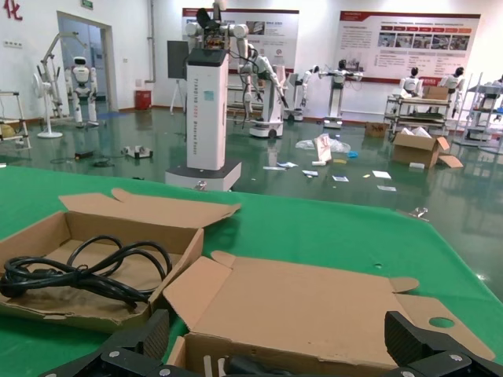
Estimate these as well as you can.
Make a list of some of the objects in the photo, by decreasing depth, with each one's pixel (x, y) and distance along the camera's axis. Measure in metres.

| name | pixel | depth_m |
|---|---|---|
| red box | [143, 98] | 6.840 |
| white humanoid robot | [295, 114] | 6.444 |
| red and white poster | [273, 33] | 6.197 |
| white humanoid robot | [339, 75] | 6.036 |
| red and white poster | [385, 47] | 5.943 |
| white humanoid robot | [270, 123] | 5.411 |
| white robot pedestal | [270, 123] | 5.411 |
| white humanoid robot | [410, 86] | 5.384 |
| open brown cardboard box | [437, 93] | 5.300 |
| white humanoid robot | [86, 77] | 5.232 |
| white humanoid robot | [454, 82] | 5.185 |
| white pedestal fan | [42, 89] | 5.014 |
| clear plastic bag | [335, 146] | 4.879 |
| open brown cardboard box | [407, 148] | 4.481 |
| white humanoid robot | [209, 43] | 2.629 |
| open brown cardboard box | [177, 225] | 0.507 |
| coiled black cable | [16, 280] | 0.369 |
| open brown cardboard box | [295, 318] | 0.339 |

